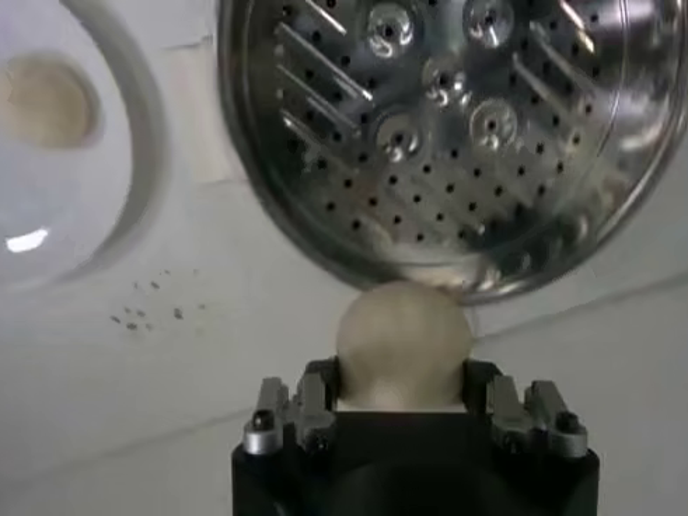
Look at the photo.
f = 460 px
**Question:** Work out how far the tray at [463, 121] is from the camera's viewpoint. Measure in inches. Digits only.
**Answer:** 12.9

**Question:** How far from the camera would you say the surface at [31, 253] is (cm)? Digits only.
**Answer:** 51.2

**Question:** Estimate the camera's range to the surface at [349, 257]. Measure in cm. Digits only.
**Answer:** 34.9

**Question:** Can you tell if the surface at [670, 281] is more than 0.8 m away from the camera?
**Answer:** Nope

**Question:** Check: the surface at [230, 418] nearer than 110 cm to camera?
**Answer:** Yep

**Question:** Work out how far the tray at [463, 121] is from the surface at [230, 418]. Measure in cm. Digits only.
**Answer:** 46.5

